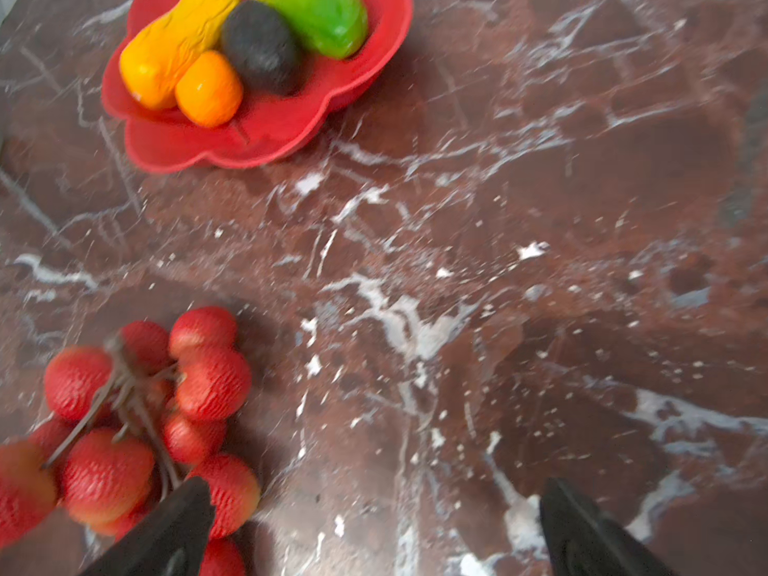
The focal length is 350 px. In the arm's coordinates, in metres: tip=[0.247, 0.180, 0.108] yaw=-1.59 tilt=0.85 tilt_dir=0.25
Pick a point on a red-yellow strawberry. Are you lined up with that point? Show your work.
Red-yellow strawberry: at (2, 496)
Spot straight below the gripper: (424, 459)
Offset right in the image ≈ -0.165 m
Offset up in the image ≈ -0.009 m
Image right, in the arm's axes = (cos(yaw), sin(yaw)) = (cos(-1.59), sin(-1.59)) = (-0.019, -1.000)
Image up, in the arm's axes = (-sin(yaw), cos(yaw)) = (1.000, -0.019)
Move = offset right × image right + offset up × image up = -0.165 × (-0.019, -1.000) + (-0.009) × (1.000, -0.019) = (-0.006, 0.165) m
Target = tip + move = (0.247, 0.180) + (-0.006, 0.165) = (0.241, 0.345) m
Distance to move = √((-0.006)² + 0.165²) = 0.165 m
Lined up (within 0.02 m)? 0.165 ≥ 0.02, so no
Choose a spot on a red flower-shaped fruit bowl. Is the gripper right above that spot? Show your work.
Red flower-shaped fruit bowl: at (276, 124)
Spot straight below the gripper: (424, 459)
Offset right in the image ≈ -0.105 m
Offset up in the image ≈ 0.230 m
Image right, in the arm's axes = (cos(yaw), sin(yaw)) = (cos(-1.59), sin(-1.59)) = (-0.019, -1.000)
Image up, in the arm's axes = (-sin(yaw), cos(yaw)) = (1.000, -0.019)
Move = offset right × image right + offset up × image up = -0.105 × (-0.019, -1.000) + 0.230 × (1.000, -0.019) = (0.232, 0.101) m
Target = tip + move = (0.247, 0.180) + (0.232, 0.101) = (0.479, 0.281) m
Distance to move = √(0.232² + 0.101²) = 0.253 m
Lined up (within 0.02 m)? 0.253 ≥ 0.02, so no
